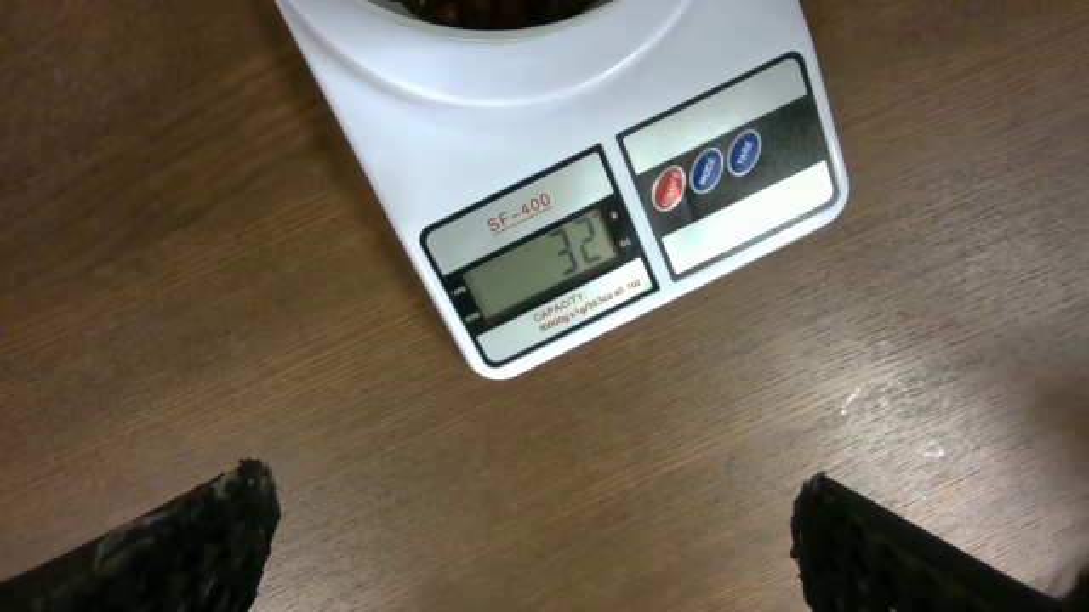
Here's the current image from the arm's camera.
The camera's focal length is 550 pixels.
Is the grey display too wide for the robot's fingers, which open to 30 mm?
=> No
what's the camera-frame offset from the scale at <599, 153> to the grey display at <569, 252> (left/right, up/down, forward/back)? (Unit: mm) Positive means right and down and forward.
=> -10, 32, 8
